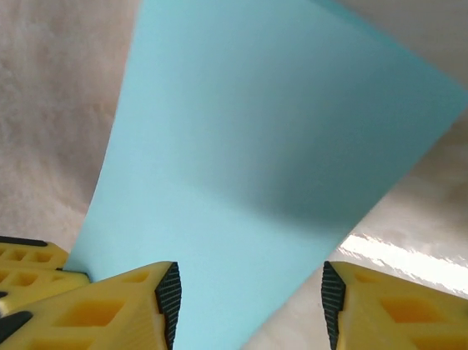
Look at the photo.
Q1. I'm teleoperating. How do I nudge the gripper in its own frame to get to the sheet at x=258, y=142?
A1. right 0.3 cm, up 1.6 cm, forward 5.9 cm

